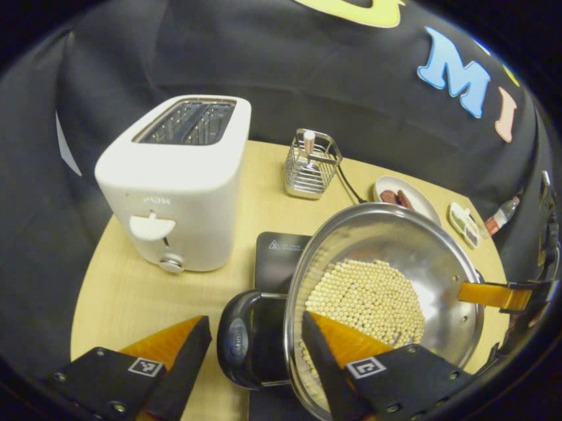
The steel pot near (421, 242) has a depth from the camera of 238 mm.
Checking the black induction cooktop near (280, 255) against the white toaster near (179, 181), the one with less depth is the white toaster.
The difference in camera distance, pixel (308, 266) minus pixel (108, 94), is -153 mm.
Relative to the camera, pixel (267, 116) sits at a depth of 458 mm.
